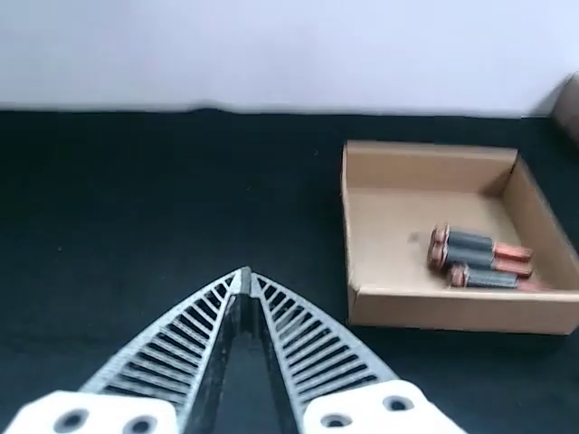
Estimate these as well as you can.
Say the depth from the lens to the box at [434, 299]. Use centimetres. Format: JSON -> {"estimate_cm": 27.8}
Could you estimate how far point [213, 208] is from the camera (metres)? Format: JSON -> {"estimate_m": 0.377}
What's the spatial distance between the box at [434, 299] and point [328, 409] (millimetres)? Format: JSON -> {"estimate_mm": 224}
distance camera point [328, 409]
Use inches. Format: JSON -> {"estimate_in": 3.0}
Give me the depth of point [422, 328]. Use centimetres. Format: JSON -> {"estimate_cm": 29.8}
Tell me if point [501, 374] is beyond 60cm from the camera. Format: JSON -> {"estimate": false}
